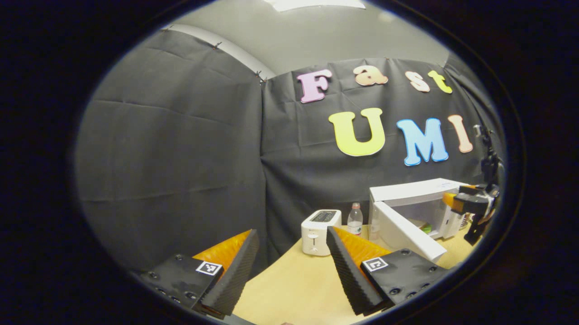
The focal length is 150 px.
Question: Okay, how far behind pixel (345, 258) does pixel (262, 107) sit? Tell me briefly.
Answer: It's 1042mm farther away.

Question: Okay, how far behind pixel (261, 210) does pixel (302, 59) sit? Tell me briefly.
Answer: It's 1095mm farther away.

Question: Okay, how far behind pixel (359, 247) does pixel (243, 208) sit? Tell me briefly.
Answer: It's 676mm farther away.

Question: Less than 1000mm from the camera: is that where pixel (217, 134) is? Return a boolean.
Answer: true

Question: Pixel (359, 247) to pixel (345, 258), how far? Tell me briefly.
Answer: Close to 21mm.

